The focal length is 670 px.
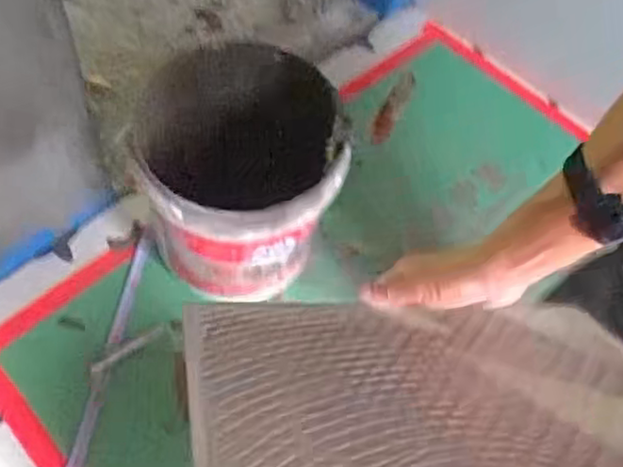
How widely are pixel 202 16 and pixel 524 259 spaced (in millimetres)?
1114

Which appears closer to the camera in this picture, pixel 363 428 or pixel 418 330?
pixel 363 428

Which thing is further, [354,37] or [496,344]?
[354,37]

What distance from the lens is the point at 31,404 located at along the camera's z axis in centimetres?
107.2

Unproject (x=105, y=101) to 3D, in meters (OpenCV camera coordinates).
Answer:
(-0.422, -0.270, 1.314)

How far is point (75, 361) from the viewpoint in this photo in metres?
1.115

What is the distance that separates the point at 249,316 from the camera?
2.065 ft

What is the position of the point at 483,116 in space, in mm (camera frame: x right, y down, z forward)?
(338, -238, 1366)

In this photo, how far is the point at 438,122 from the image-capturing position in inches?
52.56

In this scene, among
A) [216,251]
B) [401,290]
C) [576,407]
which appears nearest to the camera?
[576,407]

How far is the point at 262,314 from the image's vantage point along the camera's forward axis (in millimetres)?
636

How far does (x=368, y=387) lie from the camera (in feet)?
1.809

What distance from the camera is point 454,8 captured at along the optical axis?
5.282ft

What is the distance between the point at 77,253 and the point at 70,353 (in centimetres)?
18.1

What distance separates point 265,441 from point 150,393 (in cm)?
70.3

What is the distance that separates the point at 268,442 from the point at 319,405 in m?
0.062

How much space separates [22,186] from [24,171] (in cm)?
2.9

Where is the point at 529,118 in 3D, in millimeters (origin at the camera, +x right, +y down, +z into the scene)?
(431, -235, 1380)

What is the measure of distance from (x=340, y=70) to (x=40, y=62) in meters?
0.755

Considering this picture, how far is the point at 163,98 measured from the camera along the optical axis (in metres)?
1.002

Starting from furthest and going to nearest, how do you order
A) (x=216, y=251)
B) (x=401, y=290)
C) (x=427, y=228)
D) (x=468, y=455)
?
(x=427, y=228) > (x=216, y=251) > (x=401, y=290) > (x=468, y=455)

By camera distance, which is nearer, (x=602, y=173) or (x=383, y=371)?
(x=602, y=173)

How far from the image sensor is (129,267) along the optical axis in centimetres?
122.3
